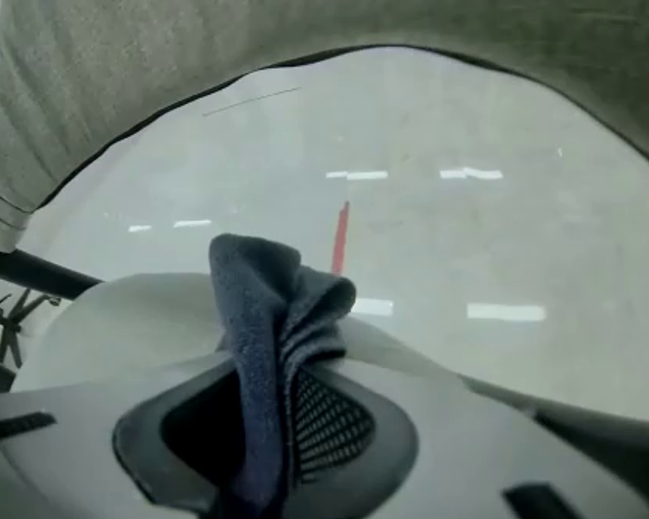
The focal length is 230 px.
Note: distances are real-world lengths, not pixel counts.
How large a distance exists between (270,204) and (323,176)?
22.4 cm

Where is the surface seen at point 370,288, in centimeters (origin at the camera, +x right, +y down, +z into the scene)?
(11.8, 7.4, 61.2)

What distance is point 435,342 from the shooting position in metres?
0.524

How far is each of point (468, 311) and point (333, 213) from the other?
18.35 inches

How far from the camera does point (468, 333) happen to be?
20.43 inches

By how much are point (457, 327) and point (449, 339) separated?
0.035 m

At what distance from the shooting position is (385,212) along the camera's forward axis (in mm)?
721

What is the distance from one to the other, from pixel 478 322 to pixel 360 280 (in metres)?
0.305

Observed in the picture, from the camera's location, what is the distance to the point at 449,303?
0.559 m

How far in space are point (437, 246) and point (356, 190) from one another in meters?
0.316

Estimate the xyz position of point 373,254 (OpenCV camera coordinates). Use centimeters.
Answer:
(13.5, -1.4, 65.8)

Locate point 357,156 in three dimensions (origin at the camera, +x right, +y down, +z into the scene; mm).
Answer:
(139, -395, 868)

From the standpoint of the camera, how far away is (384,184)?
77.7cm

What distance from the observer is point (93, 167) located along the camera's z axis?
60.26 inches

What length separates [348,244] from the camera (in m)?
0.685

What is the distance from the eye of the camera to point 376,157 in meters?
0.847

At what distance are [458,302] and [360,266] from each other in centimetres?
26.1

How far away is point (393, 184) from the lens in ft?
2.521
